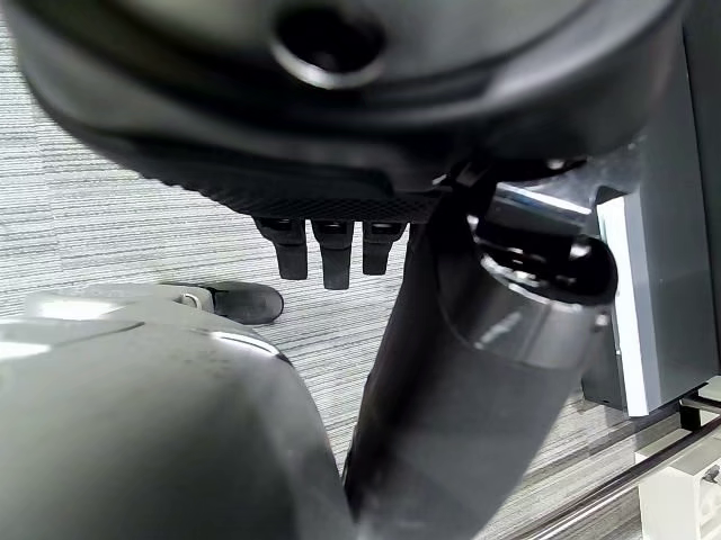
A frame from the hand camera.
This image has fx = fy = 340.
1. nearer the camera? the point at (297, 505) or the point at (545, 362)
Pretty sure it's the point at (545, 362).
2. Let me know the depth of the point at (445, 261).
Estimated at 7.3 cm.
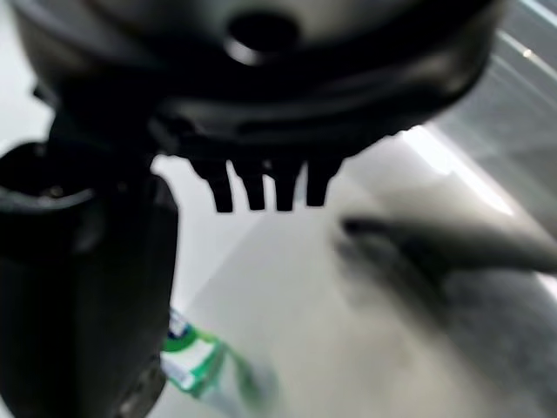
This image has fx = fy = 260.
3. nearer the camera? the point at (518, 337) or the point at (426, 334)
Pretty sure it's the point at (518, 337).
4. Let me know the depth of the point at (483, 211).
Estimated at 13.0 cm.
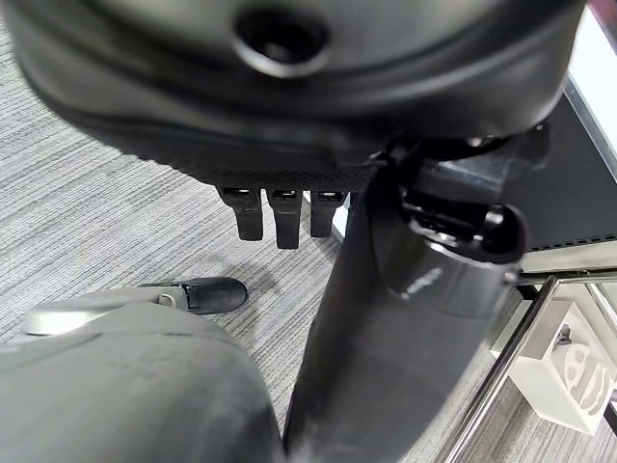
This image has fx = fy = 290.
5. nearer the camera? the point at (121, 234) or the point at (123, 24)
Pretty sure it's the point at (123, 24).
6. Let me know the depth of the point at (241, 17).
Estimated at 4.2 cm.
